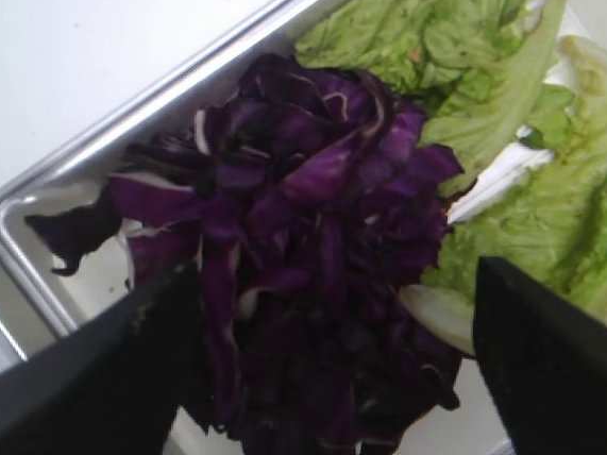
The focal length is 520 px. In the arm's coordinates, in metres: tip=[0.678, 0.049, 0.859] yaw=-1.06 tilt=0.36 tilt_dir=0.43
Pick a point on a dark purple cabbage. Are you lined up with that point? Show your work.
Dark purple cabbage: at (322, 264)
Where the gripper would land: (332, 262)
Error right in the image ≈ -0.003 m
Error up in the image ≈ -0.001 m
Image right, in the arm's axes = (cos(yaw), sin(yaw)) = (cos(-1.06), sin(-1.06)) = (0.489, -0.872)
Image up, in the arm's axes = (-sin(yaw), cos(yaw)) = (0.872, 0.489)
Move = error right × image right + error up × image up = -0.003 × (0.489, -0.872) + (-0.001) × (0.872, 0.489) = (-0.002, 0.002) m
Target = tip + move = (0.678, 0.049) + (-0.002, 0.002) = (0.676, 0.051) m
Length of the move = √((-0.002)² + 0.002²) = 0.003 m
Lined up (within 0.02 m)? 0.003 < 0.02, so yes
